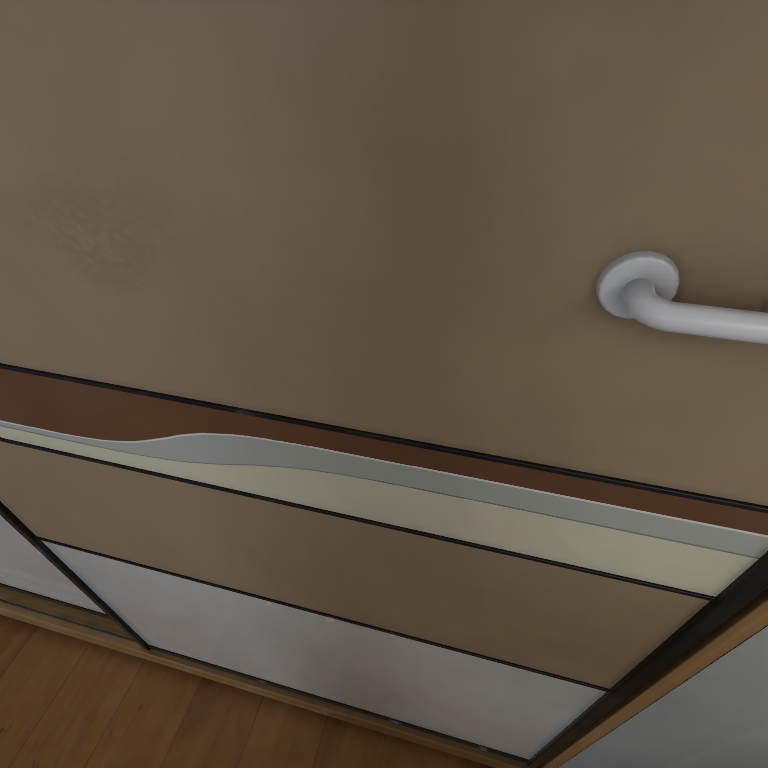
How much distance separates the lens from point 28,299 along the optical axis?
0.368 meters

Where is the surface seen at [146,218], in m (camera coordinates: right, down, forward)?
(-0.146, -0.102, 0.287)

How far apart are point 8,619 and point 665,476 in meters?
1.651

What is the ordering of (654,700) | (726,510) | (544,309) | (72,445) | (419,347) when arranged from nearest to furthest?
(544,309), (419,347), (726,510), (72,445), (654,700)

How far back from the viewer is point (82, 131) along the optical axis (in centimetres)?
25.9

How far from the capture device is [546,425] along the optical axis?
321mm

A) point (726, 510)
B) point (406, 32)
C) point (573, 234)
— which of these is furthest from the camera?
point (726, 510)

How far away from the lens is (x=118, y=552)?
0.725m

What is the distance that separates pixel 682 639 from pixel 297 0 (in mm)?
588

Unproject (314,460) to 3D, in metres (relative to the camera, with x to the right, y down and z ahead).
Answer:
(-0.063, 0.069, 0.420)

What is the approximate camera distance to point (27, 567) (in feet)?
3.490

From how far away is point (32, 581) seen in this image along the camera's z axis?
114.2cm

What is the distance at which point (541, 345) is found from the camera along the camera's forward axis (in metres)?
0.279

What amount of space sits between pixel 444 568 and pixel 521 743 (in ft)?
2.166

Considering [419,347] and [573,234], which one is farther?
[419,347]

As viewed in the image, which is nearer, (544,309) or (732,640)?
(544,309)

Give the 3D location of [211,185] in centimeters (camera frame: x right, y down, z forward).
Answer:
(-9.7, -11.2, 26.2)

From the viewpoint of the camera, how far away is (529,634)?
21.83 inches

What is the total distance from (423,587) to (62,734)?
44.24 inches

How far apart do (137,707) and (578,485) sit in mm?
1277

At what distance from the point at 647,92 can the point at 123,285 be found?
32.8 cm

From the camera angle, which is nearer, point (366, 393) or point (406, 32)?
point (406, 32)

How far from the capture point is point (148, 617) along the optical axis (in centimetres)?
95.1
